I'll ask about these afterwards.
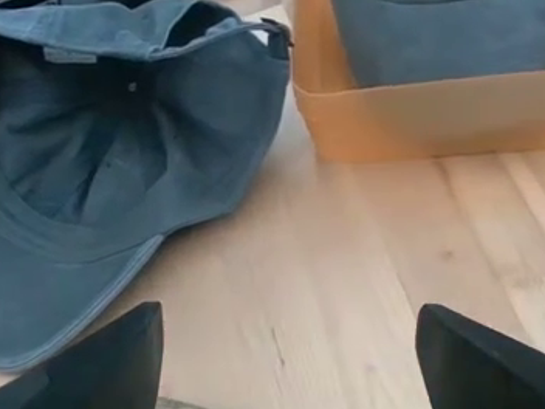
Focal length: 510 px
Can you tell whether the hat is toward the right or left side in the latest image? Left.
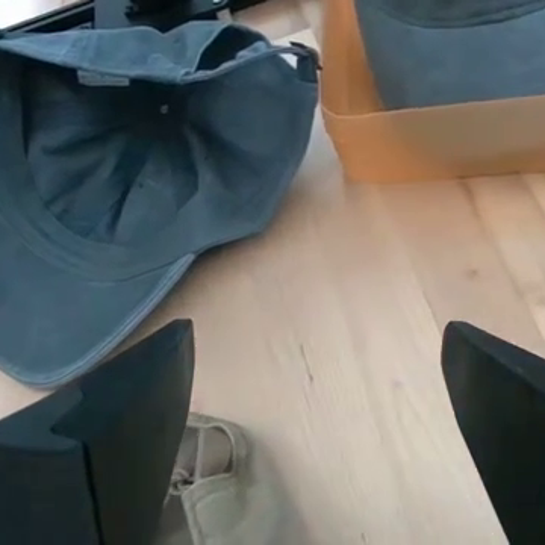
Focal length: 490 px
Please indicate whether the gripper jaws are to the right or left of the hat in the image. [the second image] Right.
